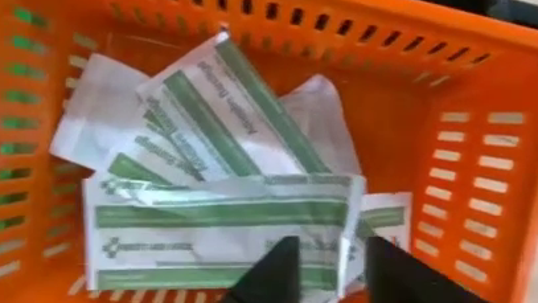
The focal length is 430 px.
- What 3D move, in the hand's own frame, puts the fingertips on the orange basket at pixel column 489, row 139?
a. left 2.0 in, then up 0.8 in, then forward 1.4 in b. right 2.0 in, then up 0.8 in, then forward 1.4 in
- b
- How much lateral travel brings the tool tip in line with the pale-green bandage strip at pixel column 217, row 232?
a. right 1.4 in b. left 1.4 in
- b
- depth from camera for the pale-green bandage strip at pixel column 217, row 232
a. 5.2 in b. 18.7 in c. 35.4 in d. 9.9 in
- a
